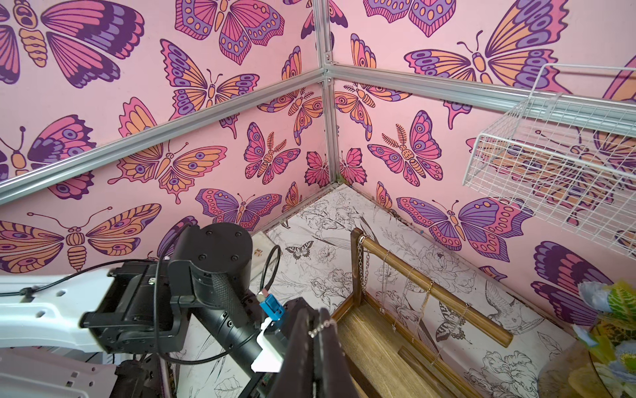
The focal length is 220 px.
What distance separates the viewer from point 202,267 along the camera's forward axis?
19.0 centimetres

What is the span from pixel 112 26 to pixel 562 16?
74.5 centimetres

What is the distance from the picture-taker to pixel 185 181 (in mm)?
618

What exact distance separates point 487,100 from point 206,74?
598 millimetres

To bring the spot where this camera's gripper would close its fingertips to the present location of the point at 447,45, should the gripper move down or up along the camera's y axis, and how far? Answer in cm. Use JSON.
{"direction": "up", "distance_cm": 32.4}

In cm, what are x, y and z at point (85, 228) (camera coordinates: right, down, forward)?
(-53.7, 7.5, 53.0)

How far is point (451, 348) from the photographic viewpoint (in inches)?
18.34

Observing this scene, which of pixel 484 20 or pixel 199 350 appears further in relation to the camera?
pixel 199 350

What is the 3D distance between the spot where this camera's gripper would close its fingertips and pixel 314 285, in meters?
0.544

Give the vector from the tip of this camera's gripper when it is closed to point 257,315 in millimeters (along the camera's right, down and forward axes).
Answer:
(-59, 68, 142)

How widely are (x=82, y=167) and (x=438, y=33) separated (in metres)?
0.765

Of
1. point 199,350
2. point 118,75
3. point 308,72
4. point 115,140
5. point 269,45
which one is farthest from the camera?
point 308,72

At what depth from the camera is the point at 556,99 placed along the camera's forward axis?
32.1 centimetres

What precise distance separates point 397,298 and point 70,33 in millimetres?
835

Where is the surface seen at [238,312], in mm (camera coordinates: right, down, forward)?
(-73, 108, 222)

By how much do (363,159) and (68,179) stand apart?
0.771 m

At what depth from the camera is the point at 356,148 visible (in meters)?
0.795

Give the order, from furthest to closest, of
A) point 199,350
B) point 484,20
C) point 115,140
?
point 199,350 > point 115,140 > point 484,20

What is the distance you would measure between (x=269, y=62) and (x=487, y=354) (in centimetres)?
81.4

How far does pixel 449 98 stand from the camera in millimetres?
439

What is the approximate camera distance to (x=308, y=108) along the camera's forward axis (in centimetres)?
75.6

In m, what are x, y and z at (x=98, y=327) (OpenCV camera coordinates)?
(-0.190, 0.110, 0.199)

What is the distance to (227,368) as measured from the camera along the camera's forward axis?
1.628ft

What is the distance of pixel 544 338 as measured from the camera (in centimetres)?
45.5

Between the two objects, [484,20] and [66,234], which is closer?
[484,20]

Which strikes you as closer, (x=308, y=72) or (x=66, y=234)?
(x=66, y=234)

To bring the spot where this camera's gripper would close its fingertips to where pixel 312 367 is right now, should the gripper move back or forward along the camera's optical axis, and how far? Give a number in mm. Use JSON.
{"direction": "back", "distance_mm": 25}
